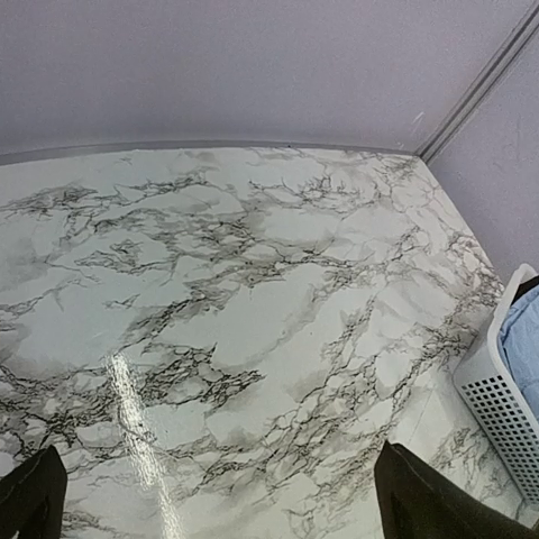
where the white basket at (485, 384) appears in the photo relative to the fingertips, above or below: above
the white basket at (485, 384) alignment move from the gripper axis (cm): right by 31, down by 17
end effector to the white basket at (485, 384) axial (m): 0.21
